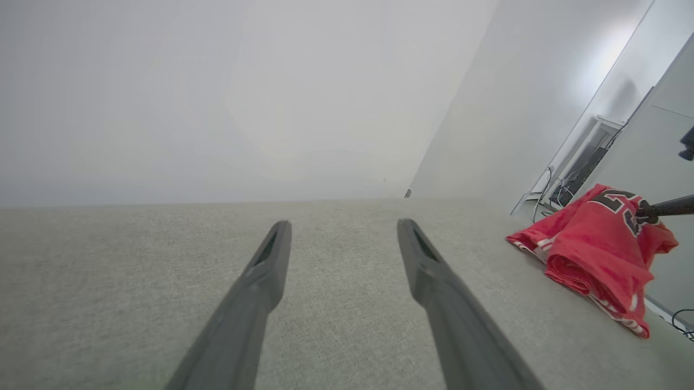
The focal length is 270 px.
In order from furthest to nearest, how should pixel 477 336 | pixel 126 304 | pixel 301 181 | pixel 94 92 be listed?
pixel 301 181
pixel 94 92
pixel 126 304
pixel 477 336

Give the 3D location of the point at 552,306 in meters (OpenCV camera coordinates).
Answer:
(0.233, 0.136, 0.288)

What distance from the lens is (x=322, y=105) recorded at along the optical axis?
0.47 meters

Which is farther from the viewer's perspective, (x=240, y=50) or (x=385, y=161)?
(x=385, y=161)

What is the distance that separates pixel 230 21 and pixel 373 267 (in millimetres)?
337

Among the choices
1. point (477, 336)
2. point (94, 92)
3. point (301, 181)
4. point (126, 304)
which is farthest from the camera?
point (301, 181)

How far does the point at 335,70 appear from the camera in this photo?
1.441 ft

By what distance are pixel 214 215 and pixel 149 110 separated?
0.636ft

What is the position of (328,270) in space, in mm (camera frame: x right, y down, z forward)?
(-14, 76, 236)

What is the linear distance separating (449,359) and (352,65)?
18.07 inches

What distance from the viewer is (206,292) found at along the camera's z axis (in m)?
0.18

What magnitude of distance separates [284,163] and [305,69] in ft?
0.55

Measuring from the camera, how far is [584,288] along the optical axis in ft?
1.09

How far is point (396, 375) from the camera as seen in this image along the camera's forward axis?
170 mm

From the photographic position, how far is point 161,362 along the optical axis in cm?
13.9

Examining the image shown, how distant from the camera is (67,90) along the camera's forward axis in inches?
11.33

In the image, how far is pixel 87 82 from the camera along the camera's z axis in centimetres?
29.3

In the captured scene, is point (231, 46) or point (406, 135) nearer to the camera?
point (231, 46)

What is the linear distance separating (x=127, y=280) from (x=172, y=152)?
0.830 feet

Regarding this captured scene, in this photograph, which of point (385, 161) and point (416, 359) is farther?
point (385, 161)

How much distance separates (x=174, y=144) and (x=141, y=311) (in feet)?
0.92

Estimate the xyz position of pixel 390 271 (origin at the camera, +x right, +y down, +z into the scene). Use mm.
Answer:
(44, 84, 258)

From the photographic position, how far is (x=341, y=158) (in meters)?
0.55
